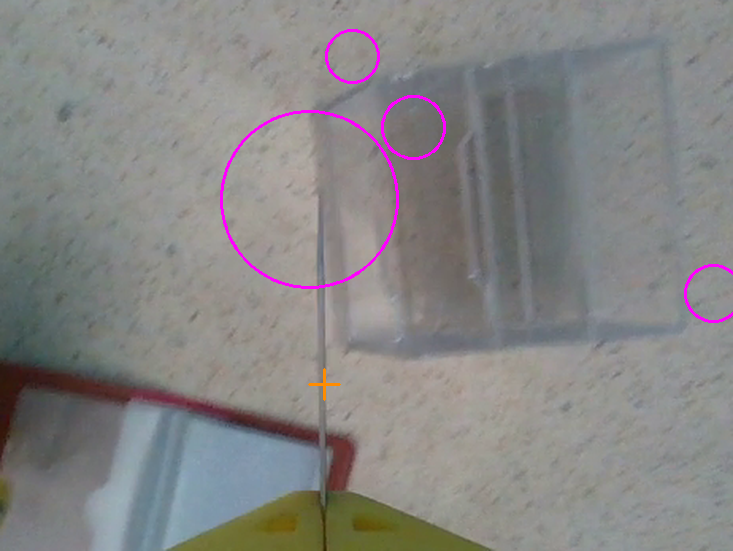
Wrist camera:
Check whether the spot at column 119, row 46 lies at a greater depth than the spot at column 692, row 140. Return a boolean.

False

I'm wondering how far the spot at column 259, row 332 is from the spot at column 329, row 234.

A straight line from the spot at column 329, row 234 to the spot at column 259, row 332 would be 5.2 centimetres long.

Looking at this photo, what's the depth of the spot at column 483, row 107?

Looking through the camera, the spot at column 483, row 107 is about 27.7 centimetres away.

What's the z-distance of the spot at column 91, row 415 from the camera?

From the viewpoint of this photo, the spot at column 91, row 415 is 24.9 centimetres away.

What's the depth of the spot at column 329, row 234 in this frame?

In camera coordinates, the spot at column 329, row 234 has a depth of 26.8 centimetres.

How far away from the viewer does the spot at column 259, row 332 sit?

Looking through the camera, the spot at column 259, row 332 is about 26.5 centimetres away.

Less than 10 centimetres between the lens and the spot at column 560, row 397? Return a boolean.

False

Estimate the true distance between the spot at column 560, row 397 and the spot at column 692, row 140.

Measured point to point, the spot at column 560, row 397 and the spot at column 692, row 140 are 13.0 centimetres apart.

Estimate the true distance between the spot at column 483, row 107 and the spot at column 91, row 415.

The spot at column 483, row 107 and the spot at column 91, row 415 are 21.3 centimetres apart.

